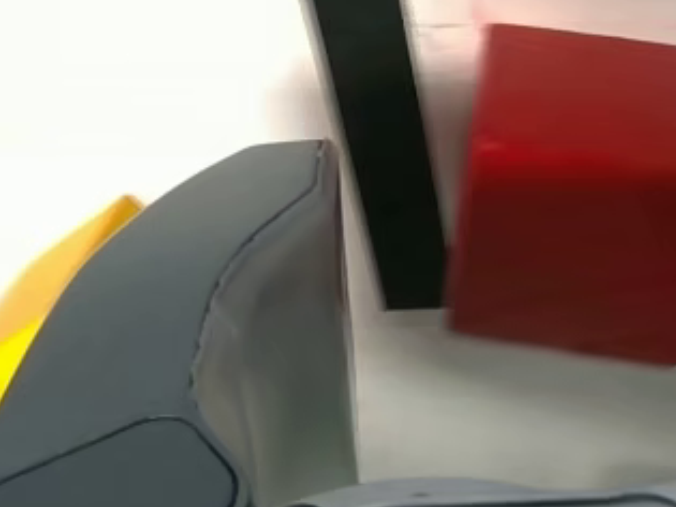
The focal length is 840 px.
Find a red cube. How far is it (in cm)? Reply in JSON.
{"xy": [599, 190], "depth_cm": 12.0}
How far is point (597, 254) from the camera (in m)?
0.13
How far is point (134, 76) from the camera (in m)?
0.17
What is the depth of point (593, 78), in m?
0.14
